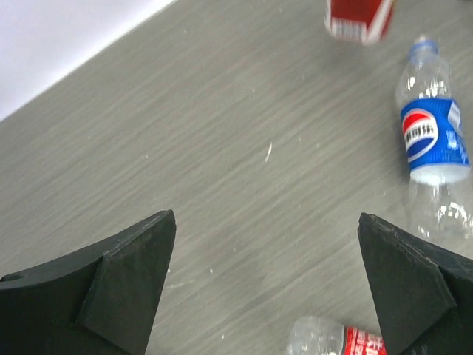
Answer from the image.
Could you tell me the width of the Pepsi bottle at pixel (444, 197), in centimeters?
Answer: 5.5 cm
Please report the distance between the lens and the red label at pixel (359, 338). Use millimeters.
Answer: 284 mm
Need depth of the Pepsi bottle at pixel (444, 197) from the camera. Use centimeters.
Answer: 29.1 cm
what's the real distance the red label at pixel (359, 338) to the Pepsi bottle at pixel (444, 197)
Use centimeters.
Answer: 14.9 cm
